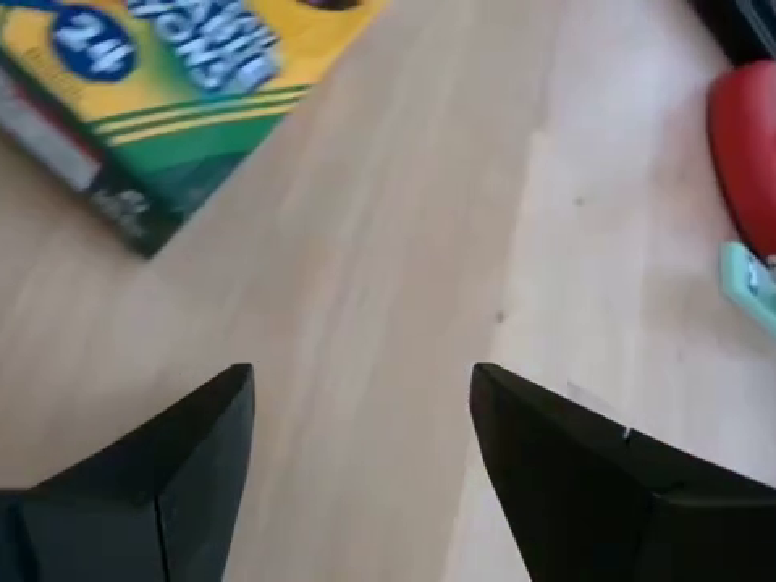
Are you pointing at the box at pixel 138,89 closely enough that the miss is under 0.03 metres? no
How far ahead of the fingertips is the box at pixel 138,89, measured along the gripper's pointing direction? 0.019 metres
